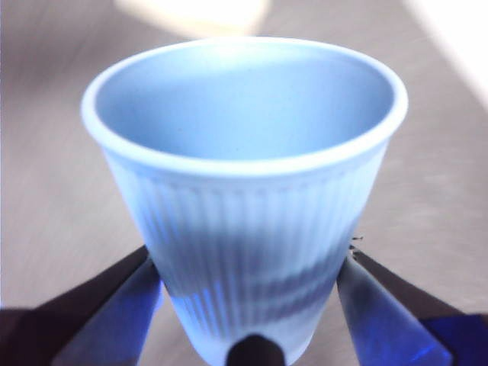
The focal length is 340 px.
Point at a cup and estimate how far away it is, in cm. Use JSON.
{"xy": [245, 144], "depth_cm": 12.7}
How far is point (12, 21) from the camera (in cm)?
30.2
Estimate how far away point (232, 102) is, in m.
0.119
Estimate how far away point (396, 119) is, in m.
0.070
